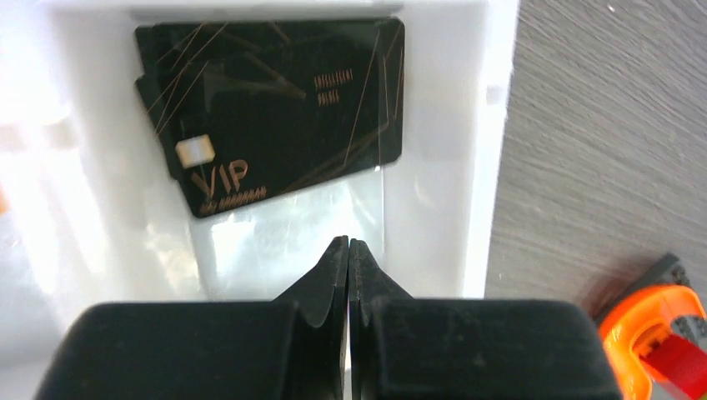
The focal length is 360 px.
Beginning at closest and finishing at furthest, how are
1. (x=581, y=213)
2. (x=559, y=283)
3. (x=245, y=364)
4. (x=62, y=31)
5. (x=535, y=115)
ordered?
1. (x=245, y=364)
2. (x=62, y=31)
3. (x=535, y=115)
4. (x=581, y=213)
5. (x=559, y=283)

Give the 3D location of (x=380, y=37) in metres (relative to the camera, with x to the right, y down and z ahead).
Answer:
(0.010, -0.061, 0.133)

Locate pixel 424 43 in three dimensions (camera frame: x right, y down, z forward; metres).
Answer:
(0.025, -0.055, 0.125)

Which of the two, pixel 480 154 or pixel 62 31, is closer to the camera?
pixel 62 31

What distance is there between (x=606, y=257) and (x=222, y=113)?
28.8cm

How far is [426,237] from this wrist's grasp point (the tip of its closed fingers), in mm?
34

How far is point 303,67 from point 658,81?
0.227m

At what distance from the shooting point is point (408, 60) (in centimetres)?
13.8

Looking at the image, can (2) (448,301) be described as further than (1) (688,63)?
No

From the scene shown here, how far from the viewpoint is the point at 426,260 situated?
0.156m

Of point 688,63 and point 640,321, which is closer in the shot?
point 688,63

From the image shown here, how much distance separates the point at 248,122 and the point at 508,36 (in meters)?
0.088

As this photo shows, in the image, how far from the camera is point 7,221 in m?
0.151

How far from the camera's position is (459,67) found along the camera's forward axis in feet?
0.362

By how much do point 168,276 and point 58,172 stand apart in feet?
0.345

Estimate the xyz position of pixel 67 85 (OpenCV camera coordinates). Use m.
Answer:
(-0.061, -0.025, 0.076)

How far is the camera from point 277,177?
14.0 centimetres

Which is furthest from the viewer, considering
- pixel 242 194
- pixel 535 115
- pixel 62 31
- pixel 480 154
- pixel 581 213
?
pixel 581 213

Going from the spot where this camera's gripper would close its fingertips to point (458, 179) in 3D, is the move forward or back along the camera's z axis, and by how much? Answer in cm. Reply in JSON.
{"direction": "back", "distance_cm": 2.6}

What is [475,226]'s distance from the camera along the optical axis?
0.123 meters

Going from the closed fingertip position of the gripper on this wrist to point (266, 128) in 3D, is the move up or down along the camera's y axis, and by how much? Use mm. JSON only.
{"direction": "up", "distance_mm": 45}

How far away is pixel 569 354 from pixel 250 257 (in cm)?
17.4

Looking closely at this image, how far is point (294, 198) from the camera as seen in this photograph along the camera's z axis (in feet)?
0.595

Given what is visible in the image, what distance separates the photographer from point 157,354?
0.102ft

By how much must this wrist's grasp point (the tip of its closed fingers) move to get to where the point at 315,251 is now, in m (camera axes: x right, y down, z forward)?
(-0.018, 0.009, 0.048)

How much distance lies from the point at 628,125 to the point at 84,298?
0.951ft

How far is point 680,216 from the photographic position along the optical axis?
0.277 metres
